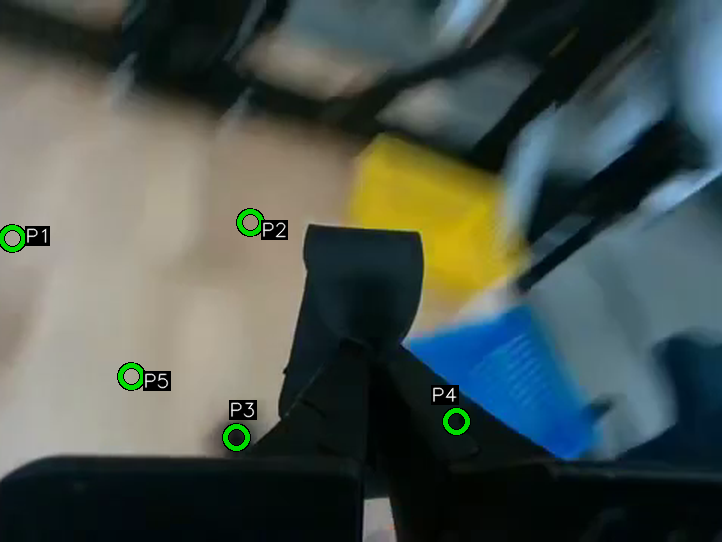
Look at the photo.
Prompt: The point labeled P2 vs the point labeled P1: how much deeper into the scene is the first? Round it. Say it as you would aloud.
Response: ten centimetres

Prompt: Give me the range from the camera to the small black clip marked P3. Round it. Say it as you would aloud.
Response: thirty-four centimetres

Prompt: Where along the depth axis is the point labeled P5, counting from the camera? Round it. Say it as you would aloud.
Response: thirty-three centimetres

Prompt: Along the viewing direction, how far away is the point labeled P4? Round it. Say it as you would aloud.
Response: seven centimetres

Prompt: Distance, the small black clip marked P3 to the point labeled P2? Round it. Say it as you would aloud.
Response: twenty centimetres

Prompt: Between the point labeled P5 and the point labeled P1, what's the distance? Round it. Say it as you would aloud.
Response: fourteen centimetres

